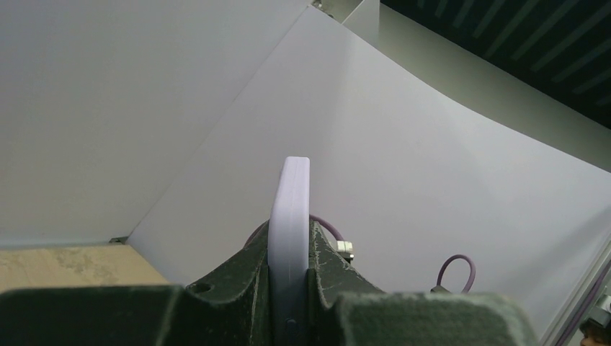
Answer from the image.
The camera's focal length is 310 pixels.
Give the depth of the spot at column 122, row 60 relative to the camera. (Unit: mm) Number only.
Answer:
580
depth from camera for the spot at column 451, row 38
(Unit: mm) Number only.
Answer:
2310
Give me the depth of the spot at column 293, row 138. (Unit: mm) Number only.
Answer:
925
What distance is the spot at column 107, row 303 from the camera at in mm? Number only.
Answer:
33
